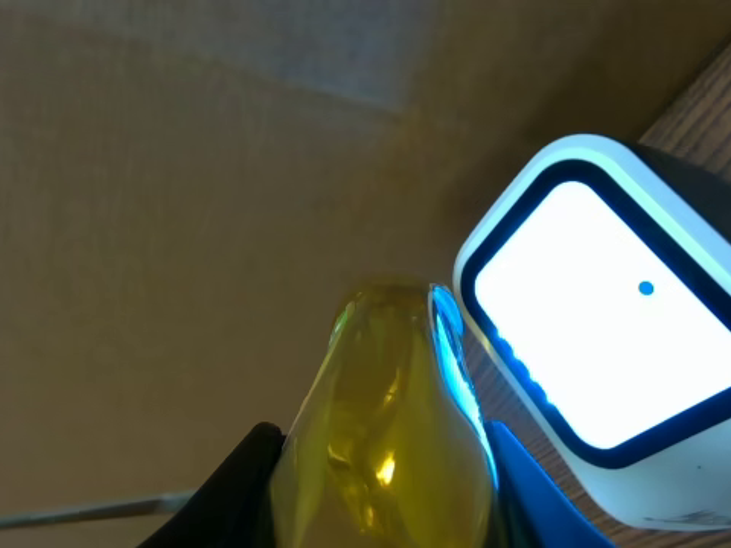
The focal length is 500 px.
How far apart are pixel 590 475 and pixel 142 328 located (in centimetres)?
24.0

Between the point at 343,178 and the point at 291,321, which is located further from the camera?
the point at 291,321

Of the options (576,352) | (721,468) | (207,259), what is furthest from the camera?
(207,259)

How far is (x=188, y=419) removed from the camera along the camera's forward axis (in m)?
0.408

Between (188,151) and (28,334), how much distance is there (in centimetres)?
15.8

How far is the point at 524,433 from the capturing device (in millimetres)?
281

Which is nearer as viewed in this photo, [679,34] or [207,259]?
[679,34]

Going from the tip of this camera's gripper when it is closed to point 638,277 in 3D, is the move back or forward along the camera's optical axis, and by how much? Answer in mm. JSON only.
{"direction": "forward", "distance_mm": 47}

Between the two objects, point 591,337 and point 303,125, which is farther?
point 303,125

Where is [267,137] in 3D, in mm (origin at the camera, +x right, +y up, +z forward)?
(-38, 54, 195)

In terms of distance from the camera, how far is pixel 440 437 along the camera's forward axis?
0.077 metres

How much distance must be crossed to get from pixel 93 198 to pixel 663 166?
0.681 ft

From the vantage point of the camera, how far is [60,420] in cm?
36.5

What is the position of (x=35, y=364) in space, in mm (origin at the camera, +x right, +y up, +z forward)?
(-196, -54, 295)

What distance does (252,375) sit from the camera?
0.364 m

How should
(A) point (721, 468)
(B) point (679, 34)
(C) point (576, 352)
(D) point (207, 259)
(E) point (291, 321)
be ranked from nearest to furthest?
(A) point (721, 468), (C) point (576, 352), (B) point (679, 34), (D) point (207, 259), (E) point (291, 321)

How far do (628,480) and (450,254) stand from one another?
0.154 m

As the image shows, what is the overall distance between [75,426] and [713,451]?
406mm

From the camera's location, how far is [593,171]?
14.7 centimetres

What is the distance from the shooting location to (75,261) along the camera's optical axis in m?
0.229

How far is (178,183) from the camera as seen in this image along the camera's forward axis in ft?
0.670

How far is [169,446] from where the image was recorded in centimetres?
44.9

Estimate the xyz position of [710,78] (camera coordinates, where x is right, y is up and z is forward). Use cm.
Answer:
(14.4, 8.2, 20.3)

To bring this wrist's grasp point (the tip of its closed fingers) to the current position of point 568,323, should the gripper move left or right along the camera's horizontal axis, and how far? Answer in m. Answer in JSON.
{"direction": "right", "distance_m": 0.067}

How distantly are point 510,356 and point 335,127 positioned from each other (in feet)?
0.368

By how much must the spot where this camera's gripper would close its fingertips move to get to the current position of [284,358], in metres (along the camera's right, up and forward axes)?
(-0.058, -0.026, 0.258)

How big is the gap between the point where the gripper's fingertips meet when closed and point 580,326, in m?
0.097
